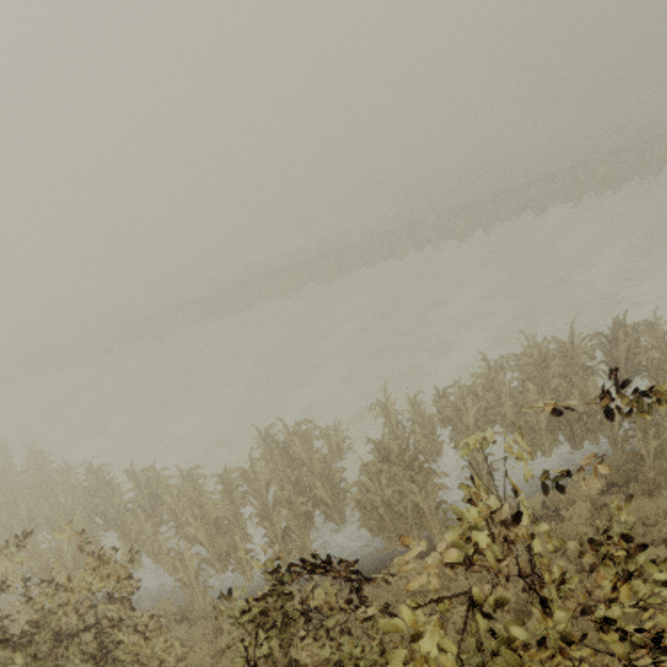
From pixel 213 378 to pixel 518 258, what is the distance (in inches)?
612

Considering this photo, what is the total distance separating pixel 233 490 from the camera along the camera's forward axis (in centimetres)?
1399

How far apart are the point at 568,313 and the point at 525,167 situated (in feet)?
77.8

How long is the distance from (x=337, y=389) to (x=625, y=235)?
14.4m

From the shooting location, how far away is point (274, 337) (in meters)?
31.0

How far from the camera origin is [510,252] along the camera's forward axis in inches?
1200

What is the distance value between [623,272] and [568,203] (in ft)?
40.1

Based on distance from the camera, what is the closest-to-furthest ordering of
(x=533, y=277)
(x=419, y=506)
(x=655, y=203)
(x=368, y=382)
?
(x=419, y=506) < (x=368, y=382) < (x=533, y=277) < (x=655, y=203)

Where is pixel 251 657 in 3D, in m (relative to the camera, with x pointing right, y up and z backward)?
(-0.69, -2.74, -4.42)

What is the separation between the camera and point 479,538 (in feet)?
10.1

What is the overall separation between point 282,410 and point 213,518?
948cm

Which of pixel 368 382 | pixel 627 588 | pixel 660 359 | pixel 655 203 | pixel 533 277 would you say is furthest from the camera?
pixel 655 203

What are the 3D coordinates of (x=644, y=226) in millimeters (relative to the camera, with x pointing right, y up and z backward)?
(12690, 4161, -26917)

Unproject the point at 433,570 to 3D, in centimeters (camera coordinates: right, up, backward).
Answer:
(47, -113, -265)

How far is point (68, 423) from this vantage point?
1117 inches

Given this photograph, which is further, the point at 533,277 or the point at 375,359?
the point at 533,277

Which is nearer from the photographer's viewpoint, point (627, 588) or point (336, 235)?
point (627, 588)

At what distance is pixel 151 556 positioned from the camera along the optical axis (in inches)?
494

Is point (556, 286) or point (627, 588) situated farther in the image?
point (556, 286)
